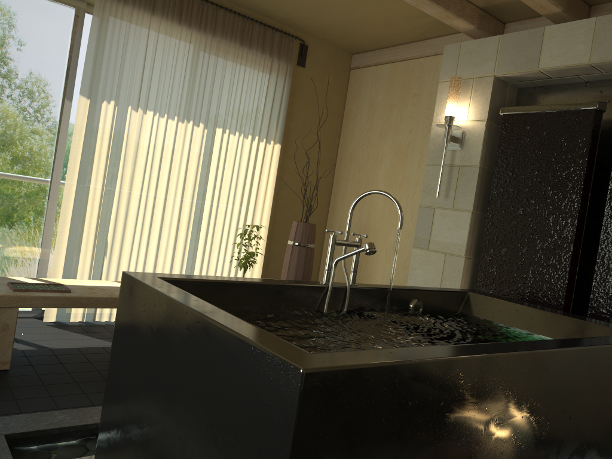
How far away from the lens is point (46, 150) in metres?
3.78

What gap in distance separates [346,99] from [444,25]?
1.31 meters

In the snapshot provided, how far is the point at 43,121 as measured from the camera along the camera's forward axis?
12.3 feet

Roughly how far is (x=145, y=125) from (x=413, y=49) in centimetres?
234

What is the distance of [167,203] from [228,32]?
148 cm

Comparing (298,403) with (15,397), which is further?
(15,397)

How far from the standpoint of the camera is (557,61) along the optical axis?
10.5 ft

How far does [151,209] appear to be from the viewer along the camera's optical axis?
410 cm

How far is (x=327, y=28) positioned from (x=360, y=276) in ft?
7.22

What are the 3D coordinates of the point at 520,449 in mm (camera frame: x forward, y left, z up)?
(1614, -653, -694)

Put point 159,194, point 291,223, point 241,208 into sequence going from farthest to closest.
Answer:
point 291,223
point 241,208
point 159,194

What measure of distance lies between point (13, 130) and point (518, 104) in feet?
11.5

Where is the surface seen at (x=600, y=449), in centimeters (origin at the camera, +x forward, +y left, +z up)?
(198, -110, -86)

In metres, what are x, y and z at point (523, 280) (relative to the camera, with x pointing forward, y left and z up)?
(3.24, -1.33, -0.36)

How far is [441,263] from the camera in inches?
146

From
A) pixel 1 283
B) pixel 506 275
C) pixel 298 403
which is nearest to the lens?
pixel 298 403

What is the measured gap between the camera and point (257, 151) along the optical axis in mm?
4605

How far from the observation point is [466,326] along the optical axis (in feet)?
8.38

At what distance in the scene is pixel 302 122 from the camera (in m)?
4.92

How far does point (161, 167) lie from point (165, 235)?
53 cm

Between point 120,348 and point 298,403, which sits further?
point 120,348

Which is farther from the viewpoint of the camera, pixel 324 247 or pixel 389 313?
pixel 324 247

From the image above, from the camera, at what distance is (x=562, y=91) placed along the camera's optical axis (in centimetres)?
348
